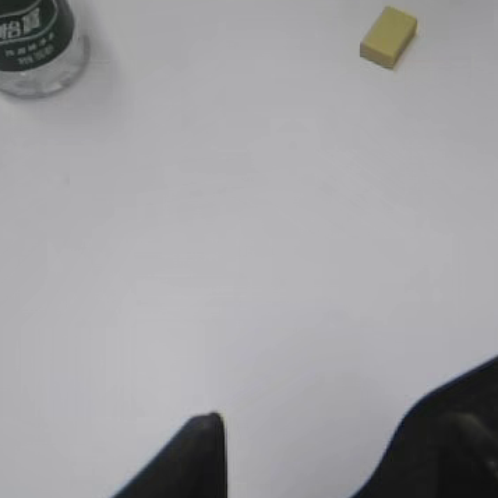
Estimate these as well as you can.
- Does moving the yellow eraser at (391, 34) a short way to the left in the image take it farther from the bottle at (13, 18)? Format: JSON
- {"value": "no"}
- Does nudging the bottle at (13, 18) on its left side, as the camera sees it, move it farther or closer, relative to the yellow eraser? Format: JSON
- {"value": "closer"}
